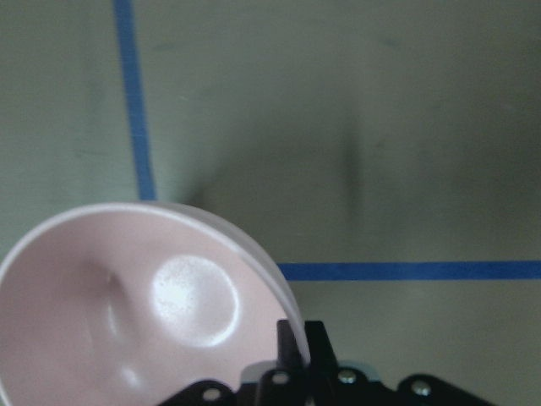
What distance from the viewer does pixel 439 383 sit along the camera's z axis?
10.8 cm

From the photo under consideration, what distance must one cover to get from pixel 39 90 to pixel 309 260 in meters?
0.17

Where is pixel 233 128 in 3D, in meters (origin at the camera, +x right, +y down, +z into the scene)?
(-0.019, -0.038, 0.197)

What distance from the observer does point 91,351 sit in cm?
18.1

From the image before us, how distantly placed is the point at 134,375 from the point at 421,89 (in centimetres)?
19.2

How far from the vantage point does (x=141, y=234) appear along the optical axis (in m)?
0.18

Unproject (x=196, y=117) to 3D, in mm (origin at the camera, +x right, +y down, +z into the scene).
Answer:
(-38, -44, 198)

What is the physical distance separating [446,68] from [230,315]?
0.511ft

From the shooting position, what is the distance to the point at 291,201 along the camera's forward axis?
201 millimetres

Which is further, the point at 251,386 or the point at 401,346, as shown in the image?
the point at 401,346

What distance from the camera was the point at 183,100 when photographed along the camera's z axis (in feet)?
0.65

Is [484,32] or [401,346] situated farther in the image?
[401,346]

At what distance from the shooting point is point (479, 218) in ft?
0.63

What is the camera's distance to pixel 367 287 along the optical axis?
0.20 metres

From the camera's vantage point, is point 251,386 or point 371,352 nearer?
point 251,386

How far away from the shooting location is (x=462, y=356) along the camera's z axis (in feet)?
0.67

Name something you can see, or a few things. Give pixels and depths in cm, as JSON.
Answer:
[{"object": "bowl", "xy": [128, 305], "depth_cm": 19.6}]

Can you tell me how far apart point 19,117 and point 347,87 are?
0.17 m
